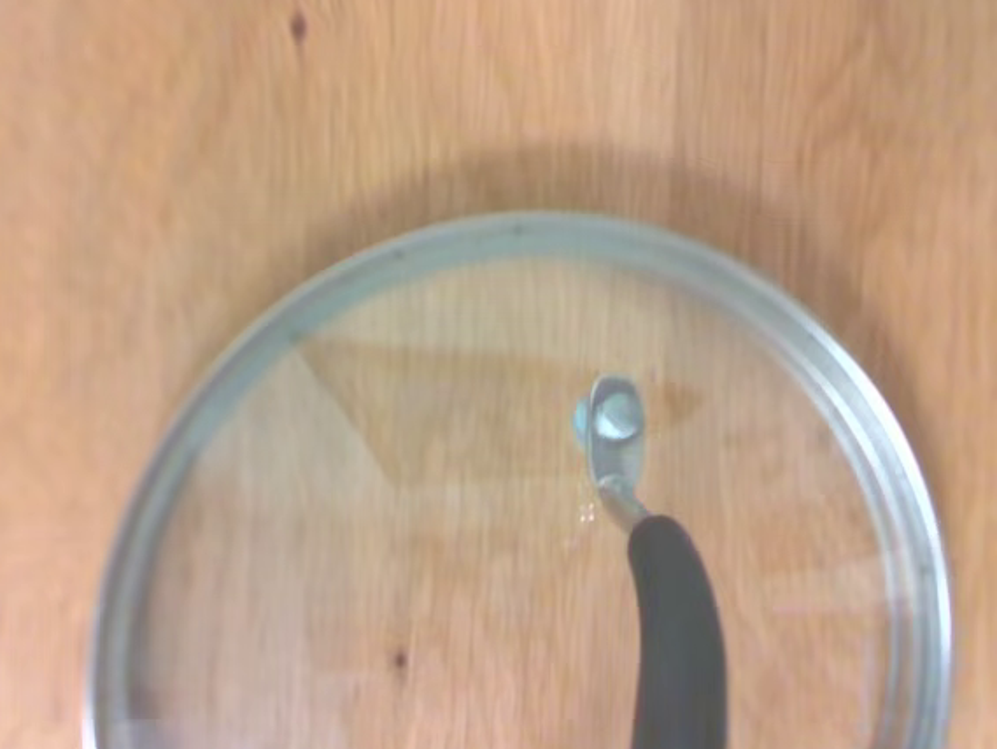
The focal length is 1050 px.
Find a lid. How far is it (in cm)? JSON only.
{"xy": [368, 574], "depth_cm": 22.0}
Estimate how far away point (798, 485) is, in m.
0.236
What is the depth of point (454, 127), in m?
0.224
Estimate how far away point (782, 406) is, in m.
0.234
